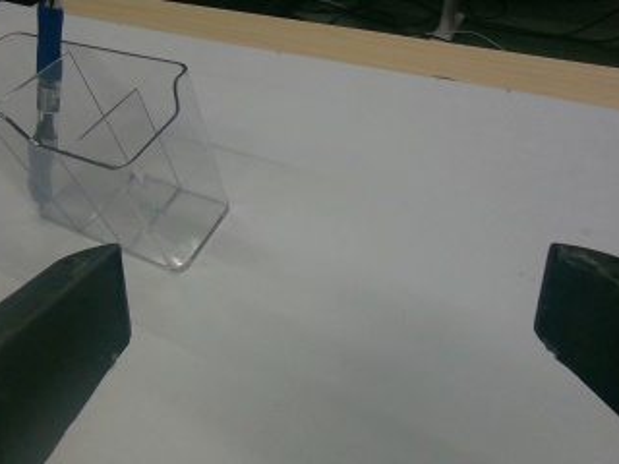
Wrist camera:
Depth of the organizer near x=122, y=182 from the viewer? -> 18.7 centimeters
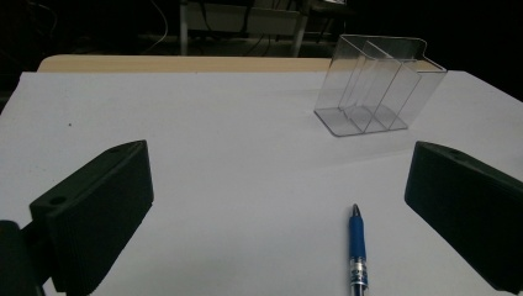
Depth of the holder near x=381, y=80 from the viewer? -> 28.6 centimeters
